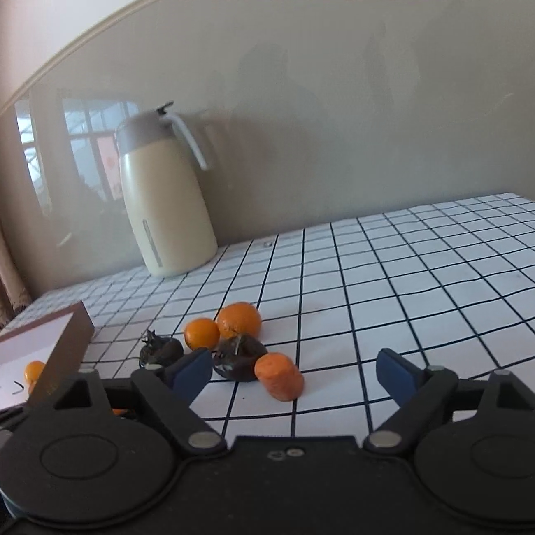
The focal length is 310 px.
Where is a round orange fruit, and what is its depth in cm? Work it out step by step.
Pixel: (238, 318)
Endpoints: (216, 320), (261, 320)
Size in the image = 261 - 216 = 45 px
True size ≈ 4.1 cm
Depth = focal length * true size / size in the image = 310 * 4.1 / 45 = 28.2 cm
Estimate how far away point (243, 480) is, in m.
0.046
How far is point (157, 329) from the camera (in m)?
0.331
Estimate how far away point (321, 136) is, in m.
0.485
